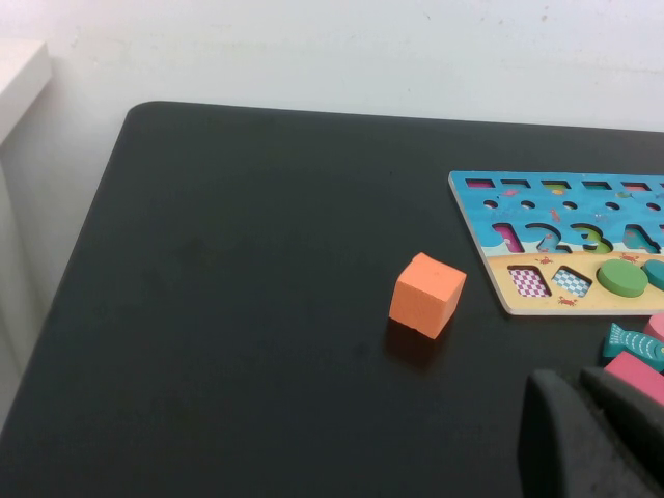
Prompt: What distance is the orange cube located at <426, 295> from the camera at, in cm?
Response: 38.0

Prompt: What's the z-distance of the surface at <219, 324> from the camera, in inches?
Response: 15.2

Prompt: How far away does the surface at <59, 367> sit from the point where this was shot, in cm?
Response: 34.8

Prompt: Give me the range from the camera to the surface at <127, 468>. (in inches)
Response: 11.9

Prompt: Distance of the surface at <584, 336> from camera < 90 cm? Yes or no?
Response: Yes.

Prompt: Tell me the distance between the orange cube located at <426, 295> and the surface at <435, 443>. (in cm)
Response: 8.9

